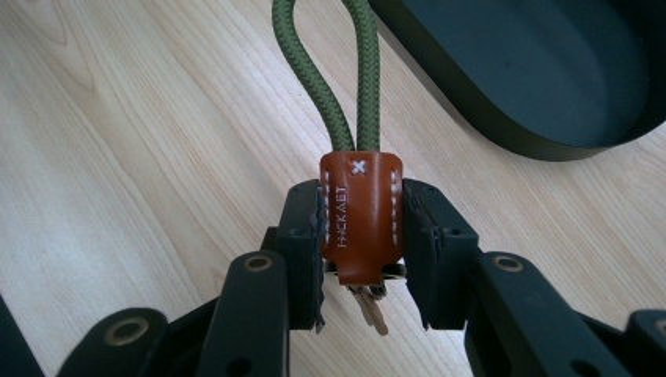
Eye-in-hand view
Prompt: Can you work out the 3D position of the orange-brown tag relative to the camera? Please use x right, y down, z forward and give the numbers in m.
Response: (0.008, -0.004, 0.093)

